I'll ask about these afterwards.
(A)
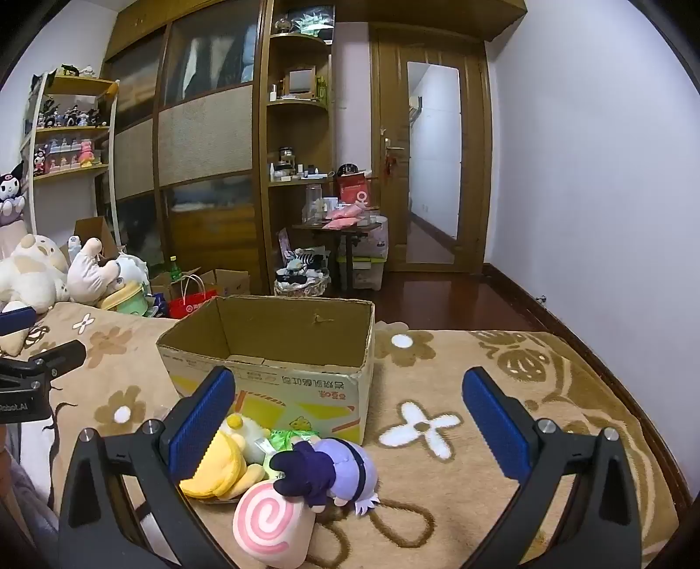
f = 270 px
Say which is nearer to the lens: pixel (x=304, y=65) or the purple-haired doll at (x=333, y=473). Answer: purple-haired doll at (x=333, y=473)
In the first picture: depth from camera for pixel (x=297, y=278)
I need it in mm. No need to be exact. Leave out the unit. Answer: 1292
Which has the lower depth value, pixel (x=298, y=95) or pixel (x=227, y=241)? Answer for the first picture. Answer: pixel (x=298, y=95)
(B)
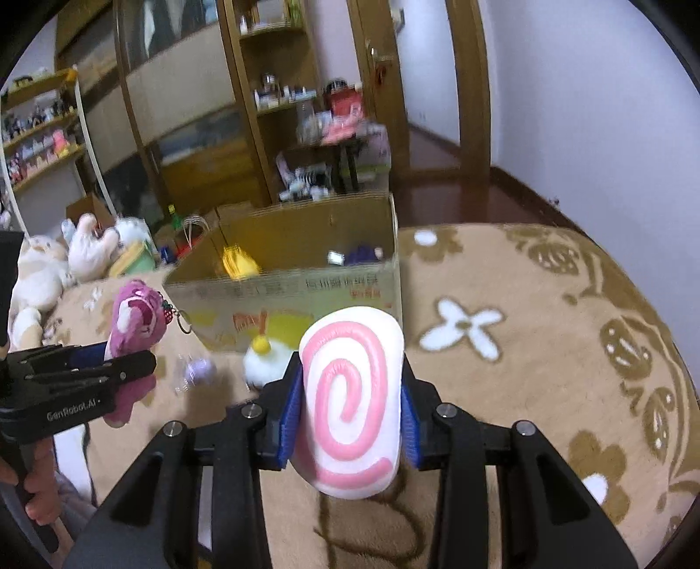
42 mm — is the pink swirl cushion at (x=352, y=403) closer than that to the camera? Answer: No.
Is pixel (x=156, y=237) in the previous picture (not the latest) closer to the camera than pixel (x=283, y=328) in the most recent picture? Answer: No.
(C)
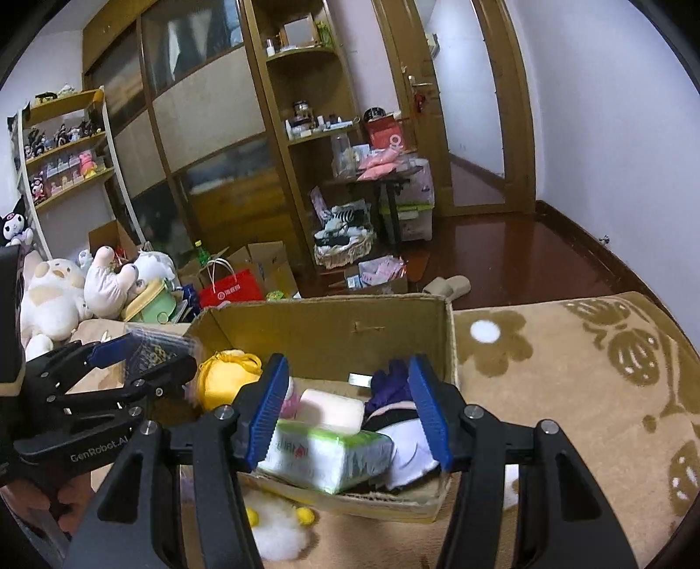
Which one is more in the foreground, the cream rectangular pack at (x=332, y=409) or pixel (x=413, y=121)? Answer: cream rectangular pack at (x=332, y=409)
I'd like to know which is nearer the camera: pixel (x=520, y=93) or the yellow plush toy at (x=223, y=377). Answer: yellow plush toy at (x=223, y=377)
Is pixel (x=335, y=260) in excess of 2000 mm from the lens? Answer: No.
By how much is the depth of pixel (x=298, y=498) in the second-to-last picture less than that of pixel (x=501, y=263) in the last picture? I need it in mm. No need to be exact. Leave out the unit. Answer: 980
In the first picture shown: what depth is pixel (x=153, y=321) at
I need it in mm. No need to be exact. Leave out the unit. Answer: 491
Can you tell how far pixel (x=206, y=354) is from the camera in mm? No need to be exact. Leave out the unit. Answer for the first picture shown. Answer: 343
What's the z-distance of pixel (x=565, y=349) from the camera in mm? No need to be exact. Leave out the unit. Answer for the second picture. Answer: 204
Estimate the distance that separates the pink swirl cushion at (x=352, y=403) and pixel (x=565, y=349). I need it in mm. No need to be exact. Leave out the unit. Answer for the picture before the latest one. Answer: 247
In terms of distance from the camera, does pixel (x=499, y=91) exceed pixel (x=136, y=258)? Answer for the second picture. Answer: Yes.
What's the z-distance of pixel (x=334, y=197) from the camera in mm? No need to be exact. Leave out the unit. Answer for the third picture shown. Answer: 1327
